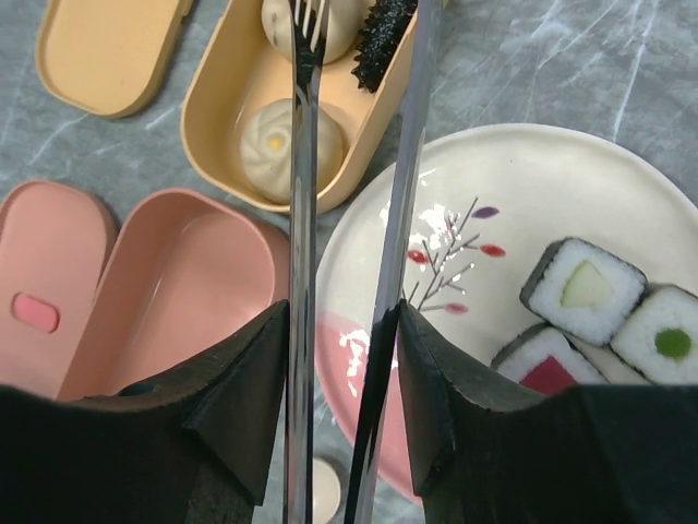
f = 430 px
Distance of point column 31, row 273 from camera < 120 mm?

No.

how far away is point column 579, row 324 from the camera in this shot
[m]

About 0.195 m.

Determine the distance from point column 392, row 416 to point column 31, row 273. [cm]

About 27.4 cm.

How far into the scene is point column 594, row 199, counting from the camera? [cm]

About 21.6 cm.

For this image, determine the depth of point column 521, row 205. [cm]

About 22.4 cm.

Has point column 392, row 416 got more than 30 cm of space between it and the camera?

No.

